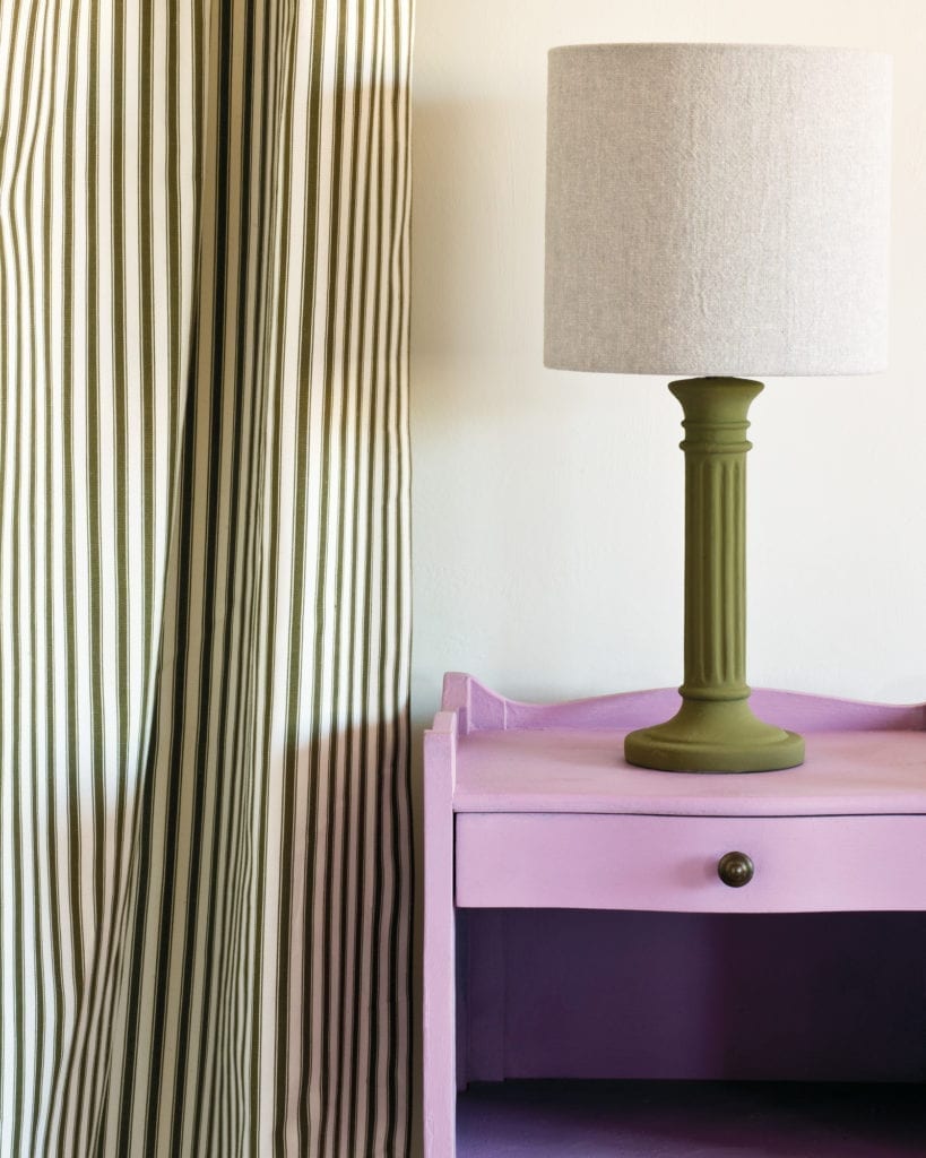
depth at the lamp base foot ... 1.66 meters
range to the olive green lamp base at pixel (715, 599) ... 1.67 meters
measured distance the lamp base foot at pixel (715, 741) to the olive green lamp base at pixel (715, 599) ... 0.11 meters
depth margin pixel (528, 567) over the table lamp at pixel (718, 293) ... 0.33 meters
